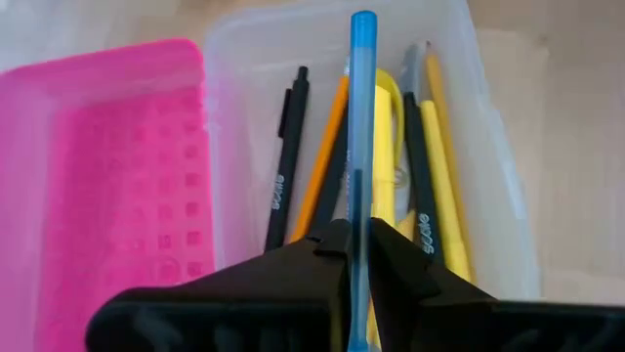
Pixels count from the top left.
From the camera, how far is the blue pen near 363,116? Answer in a sentence.
Answer:
Looking through the camera, the blue pen near 363,116 is about 3.8 inches away.
Distance from pixel 383,172 to the blue pen near 363,116? Answer in a sentence.
Answer:
The actual distance between the blue pen near 363,116 and pixel 383,172 is close to 2.5 inches.
In this picture, how far from the camera is pixel 62,221? Answer in a sentence.
Answer:
The depth of pixel 62,221 is 7.3 inches.
Guess how far pixel 480,201 is from the lens. Answer in a sentence.
Answer:
Pixel 480,201 appears at a camera distance of 5.9 inches.
How far does the camera sit from pixel 567,195? Answer in a sentence.
Answer:
In camera coordinates, pixel 567,195 has a depth of 6.4 inches.
If you measured straight from pixel 62,221 to pixel 252,153 with a ruler, what would you get? Answer in a sentence.
Answer:
The distance of pixel 62,221 from pixel 252,153 is about 4.8 inches.
